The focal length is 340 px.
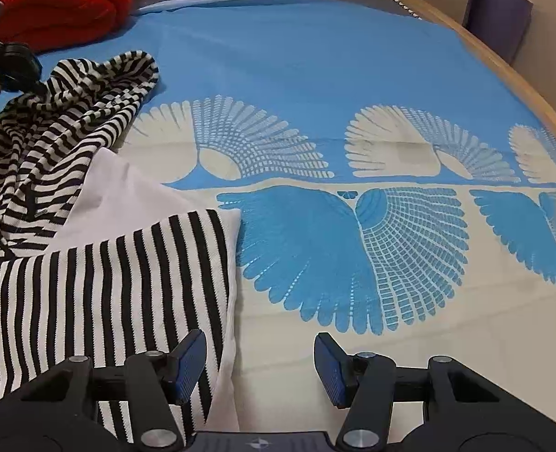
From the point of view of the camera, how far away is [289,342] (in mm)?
249

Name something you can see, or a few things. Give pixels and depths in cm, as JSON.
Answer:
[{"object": "plain white panel", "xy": [105, 206], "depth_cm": 29.9}]

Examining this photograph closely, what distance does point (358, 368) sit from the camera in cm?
9.2

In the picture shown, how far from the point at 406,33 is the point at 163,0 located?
59.8 cm

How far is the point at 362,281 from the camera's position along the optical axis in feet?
0.946

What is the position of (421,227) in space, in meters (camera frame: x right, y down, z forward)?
(0.149, -0.001, 0.336)

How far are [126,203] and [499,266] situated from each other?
38.9 cm

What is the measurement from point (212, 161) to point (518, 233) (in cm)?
37.5

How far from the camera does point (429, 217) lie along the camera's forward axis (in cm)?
34.5

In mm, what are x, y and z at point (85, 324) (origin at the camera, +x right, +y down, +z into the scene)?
(-146, 72, 224)

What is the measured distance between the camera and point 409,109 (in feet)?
1.560

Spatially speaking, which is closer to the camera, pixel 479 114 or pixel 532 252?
pixel 532 252

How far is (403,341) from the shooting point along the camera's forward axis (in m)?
0.257

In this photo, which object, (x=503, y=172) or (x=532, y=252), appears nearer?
(x=532, y=252)

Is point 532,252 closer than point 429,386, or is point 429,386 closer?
point 429,386

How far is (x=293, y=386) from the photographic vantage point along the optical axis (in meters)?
0.228

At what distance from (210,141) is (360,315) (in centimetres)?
24.9

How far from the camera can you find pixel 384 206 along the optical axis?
1.137ft
